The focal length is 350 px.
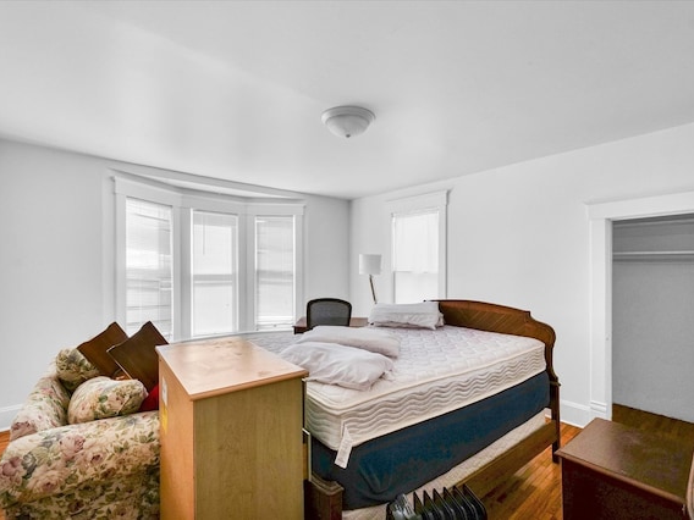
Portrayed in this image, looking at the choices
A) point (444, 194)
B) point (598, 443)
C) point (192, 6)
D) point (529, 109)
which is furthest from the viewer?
point (444, 194)

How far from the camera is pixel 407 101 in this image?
238 centimetres

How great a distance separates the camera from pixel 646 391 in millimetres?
3578

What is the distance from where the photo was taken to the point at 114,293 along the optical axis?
12.1 ft

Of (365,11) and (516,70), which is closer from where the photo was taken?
(365,11)

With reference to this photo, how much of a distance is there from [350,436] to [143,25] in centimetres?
205

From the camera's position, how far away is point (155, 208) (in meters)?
4.24

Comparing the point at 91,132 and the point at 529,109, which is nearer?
the point at 529,109

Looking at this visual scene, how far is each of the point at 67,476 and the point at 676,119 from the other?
14.0 ft

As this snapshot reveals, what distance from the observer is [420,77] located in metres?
2.07

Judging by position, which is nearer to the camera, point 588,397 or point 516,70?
point 516,70

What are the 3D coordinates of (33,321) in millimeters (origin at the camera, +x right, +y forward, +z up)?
(-2847, 3230, -561)

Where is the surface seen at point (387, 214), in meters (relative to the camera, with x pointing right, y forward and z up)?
(0.61, 5.20, 0.67)

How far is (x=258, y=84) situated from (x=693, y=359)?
4471 mm

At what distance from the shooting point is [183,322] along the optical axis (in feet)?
15.1

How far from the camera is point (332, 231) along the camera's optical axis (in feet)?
18.7

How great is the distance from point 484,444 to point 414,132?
2.31 meters

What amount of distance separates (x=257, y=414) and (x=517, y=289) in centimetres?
334

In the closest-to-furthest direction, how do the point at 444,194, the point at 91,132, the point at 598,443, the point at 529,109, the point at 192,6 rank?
1. the point at 192,6
2. the point at 598,443
3. the point at 529,109
4. the point at 91,132
5. the point at 444,194

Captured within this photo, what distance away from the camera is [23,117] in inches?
104

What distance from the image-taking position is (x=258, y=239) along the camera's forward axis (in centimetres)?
528

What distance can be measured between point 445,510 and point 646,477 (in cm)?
92

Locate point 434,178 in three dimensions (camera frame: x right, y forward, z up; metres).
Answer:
(1.10, 4.41, 1.02)
